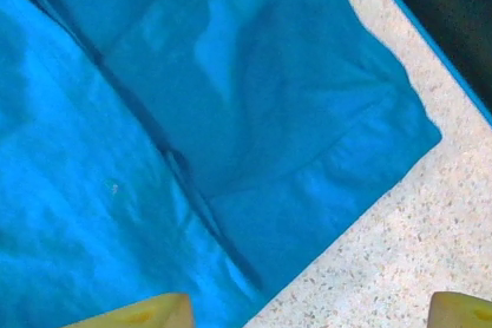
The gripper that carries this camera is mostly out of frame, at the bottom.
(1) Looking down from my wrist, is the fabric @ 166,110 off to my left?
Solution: Yes
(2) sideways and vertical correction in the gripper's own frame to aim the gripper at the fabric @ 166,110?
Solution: 3.2 inches to the left, 1.0 inches down
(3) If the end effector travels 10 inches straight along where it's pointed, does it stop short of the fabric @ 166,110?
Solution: No
